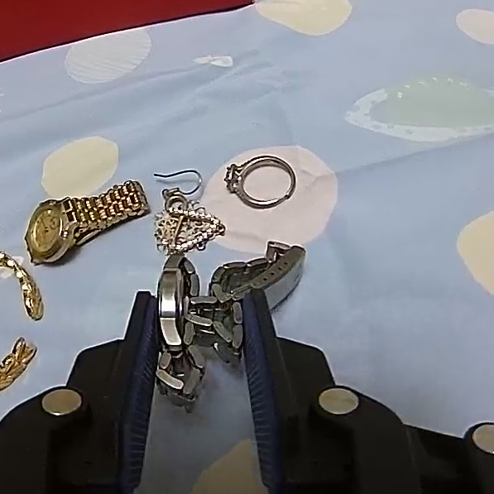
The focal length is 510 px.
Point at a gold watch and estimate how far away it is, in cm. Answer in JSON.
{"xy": [62, 223], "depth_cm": 17.5}
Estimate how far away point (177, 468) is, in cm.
12.4
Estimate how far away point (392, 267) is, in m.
0.15
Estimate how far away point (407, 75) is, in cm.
19.6
